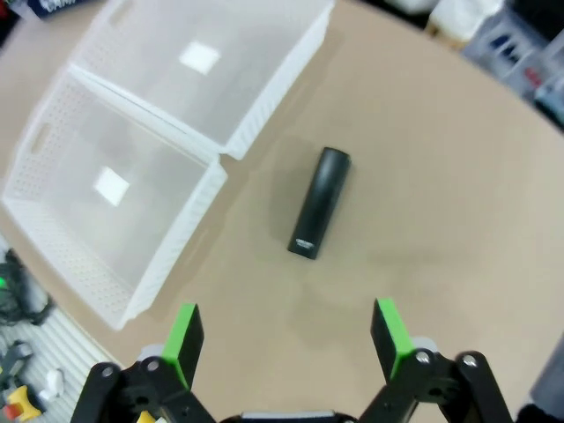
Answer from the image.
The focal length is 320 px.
[INFO] the stapler span across: 1.2 inches
[INFO] the stapler max extent: 4.3 inches
